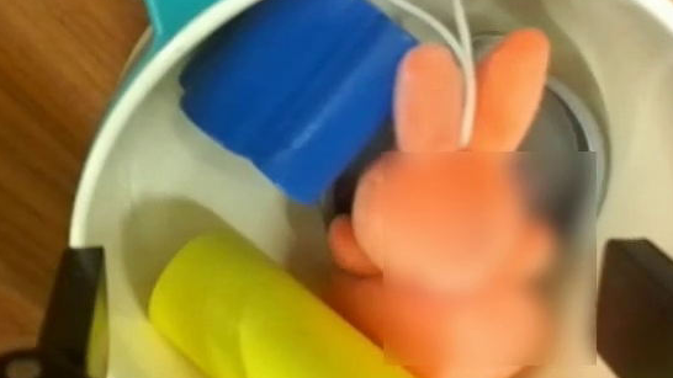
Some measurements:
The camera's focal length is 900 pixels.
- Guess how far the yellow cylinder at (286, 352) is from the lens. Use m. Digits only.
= 0.186
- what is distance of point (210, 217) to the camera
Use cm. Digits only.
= 21.1
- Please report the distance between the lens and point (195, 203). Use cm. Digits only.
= 20.9
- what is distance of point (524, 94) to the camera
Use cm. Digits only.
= 18.5
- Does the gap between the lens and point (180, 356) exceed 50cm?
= No.
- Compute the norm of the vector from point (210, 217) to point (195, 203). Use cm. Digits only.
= 0.5
